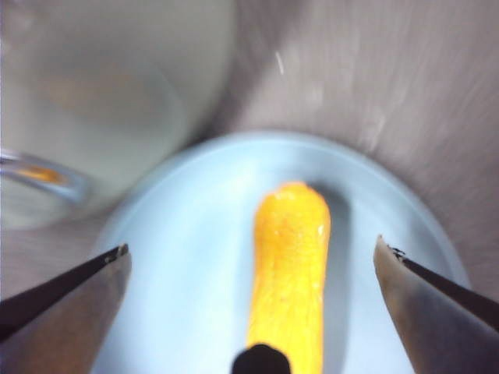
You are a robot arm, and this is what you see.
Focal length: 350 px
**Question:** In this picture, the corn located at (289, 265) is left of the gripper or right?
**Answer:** right

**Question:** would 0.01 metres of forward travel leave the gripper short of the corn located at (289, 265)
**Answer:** yes

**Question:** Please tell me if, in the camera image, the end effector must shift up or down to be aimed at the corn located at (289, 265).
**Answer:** down

